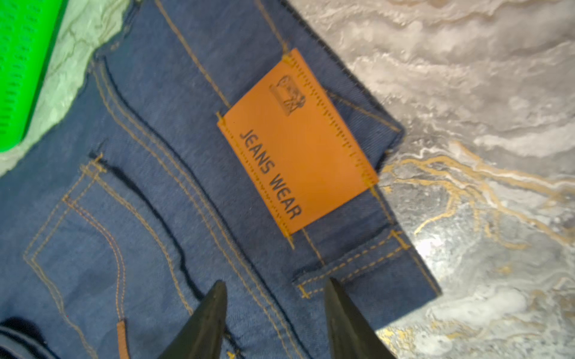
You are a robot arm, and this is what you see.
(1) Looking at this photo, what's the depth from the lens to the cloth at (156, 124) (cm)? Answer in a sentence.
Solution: The range from the camera to the cloth at (156, 124) is 12.7 centimetres.
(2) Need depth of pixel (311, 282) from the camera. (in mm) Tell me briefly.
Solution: The distance between the lens and pixel (311, 282) is 111 millimetres.
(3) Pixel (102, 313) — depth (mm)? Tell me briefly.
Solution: Pixel (102, 313) lies at roughly 157 millimetres from the camera.
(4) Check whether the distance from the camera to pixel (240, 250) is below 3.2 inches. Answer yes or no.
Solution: no
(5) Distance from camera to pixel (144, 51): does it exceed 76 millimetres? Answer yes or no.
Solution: yes
